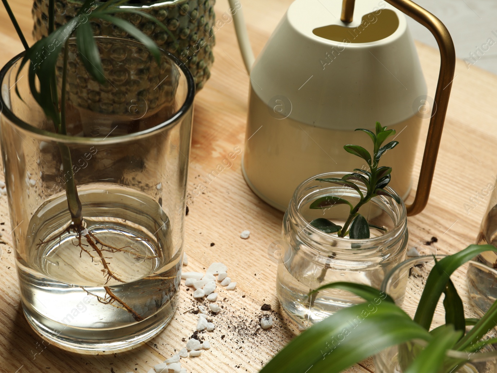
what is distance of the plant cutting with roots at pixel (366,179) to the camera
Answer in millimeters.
449 millimeters

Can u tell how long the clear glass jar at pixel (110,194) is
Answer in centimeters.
15.7 centimeters

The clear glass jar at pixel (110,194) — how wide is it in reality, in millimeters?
89 millimeters

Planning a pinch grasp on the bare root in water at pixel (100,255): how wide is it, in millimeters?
34 millimeters

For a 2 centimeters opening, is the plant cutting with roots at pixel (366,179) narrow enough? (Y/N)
N

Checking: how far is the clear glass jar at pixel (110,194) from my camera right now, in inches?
18.5 inches

